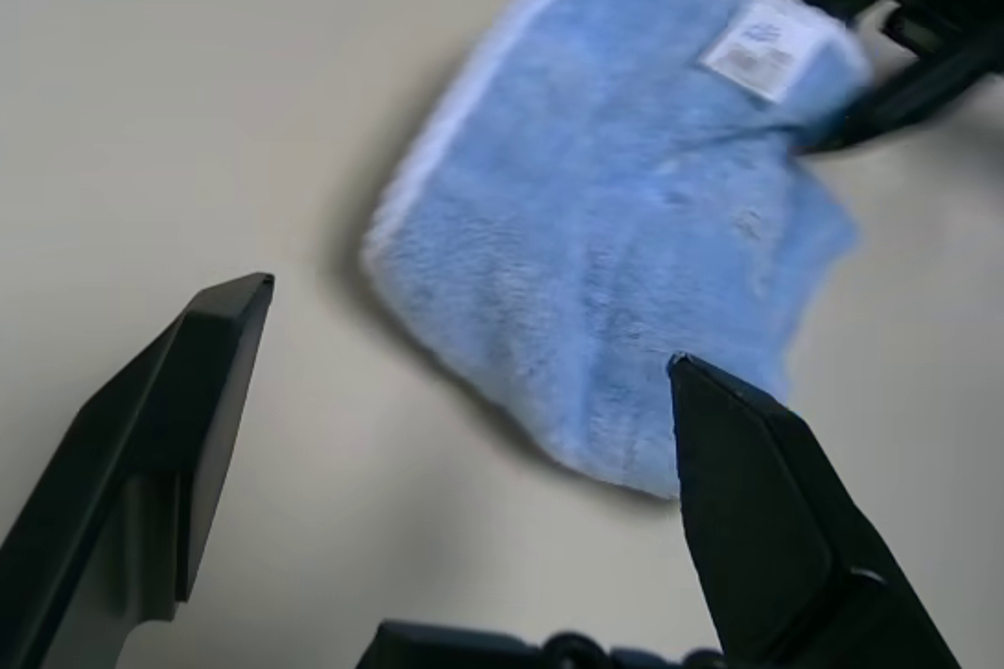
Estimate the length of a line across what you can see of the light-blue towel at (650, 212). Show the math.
Real size ≈ 12.5 cm
Edges: (452, 90), (803, 307)
Size in the image = √((803 − 452)² + (307 − 90)²) = 413 px
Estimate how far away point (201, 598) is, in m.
0.167
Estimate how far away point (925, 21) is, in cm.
25.8
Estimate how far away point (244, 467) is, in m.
0.180
